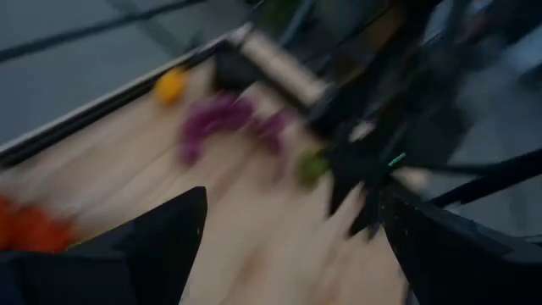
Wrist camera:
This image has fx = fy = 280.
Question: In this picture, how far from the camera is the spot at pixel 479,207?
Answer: Roughly 2.51 m

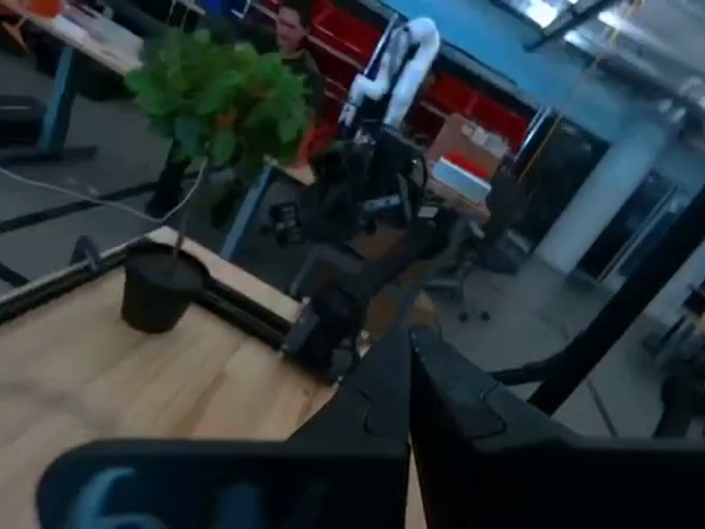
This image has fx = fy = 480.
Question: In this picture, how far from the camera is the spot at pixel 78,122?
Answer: Roughly 3.46 m

